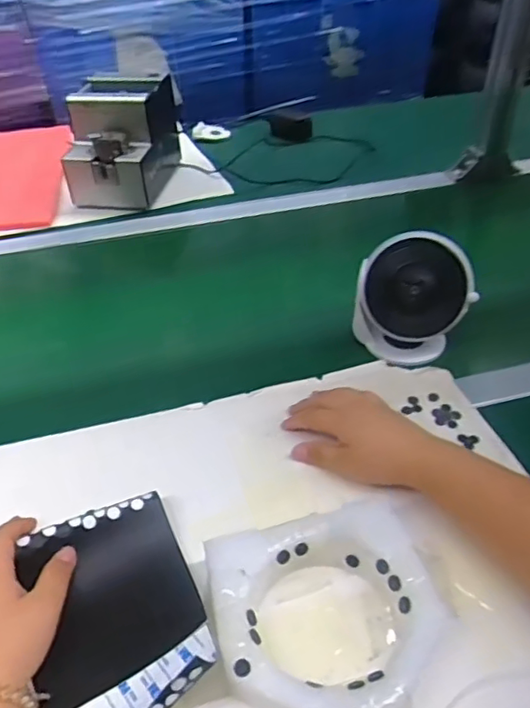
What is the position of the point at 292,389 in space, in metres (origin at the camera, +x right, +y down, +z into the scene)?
(0.027, 0.035, 0.584)

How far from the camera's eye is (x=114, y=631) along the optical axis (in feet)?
1.317

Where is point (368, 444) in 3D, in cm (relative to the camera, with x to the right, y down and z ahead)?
(8.4, 7.4, 48.0)

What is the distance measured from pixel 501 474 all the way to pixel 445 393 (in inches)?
5.94

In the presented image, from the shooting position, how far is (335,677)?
38.6 centimetres

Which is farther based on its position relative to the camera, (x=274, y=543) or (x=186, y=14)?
(x=186, y=14)

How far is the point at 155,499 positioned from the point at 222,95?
1.036m

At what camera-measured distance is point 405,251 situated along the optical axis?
1.870ft

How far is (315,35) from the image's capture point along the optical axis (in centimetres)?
126.7

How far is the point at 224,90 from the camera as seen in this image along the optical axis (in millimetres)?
1257

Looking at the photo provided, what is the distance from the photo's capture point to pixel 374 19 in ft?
4.267

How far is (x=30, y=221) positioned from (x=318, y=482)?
0.620 meters

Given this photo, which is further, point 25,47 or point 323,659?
point 25,47

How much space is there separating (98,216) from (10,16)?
0.486 m

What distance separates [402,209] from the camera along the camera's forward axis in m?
1.393

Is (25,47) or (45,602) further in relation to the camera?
(25,47)

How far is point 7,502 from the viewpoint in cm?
48.1

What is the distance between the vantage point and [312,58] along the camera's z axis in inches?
50.73

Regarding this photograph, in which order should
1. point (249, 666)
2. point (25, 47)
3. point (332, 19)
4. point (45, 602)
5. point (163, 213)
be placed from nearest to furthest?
point (249, 666)
point (45, 602)
point (163, 213)
point (25, 47)
point (332, 19)

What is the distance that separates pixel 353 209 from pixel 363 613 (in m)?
1.242

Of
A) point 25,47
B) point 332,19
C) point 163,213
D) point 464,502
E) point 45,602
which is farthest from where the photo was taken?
point 332,19

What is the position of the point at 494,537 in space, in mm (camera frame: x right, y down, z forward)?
(163, 130, 421)

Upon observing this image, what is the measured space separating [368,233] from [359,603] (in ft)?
3.922
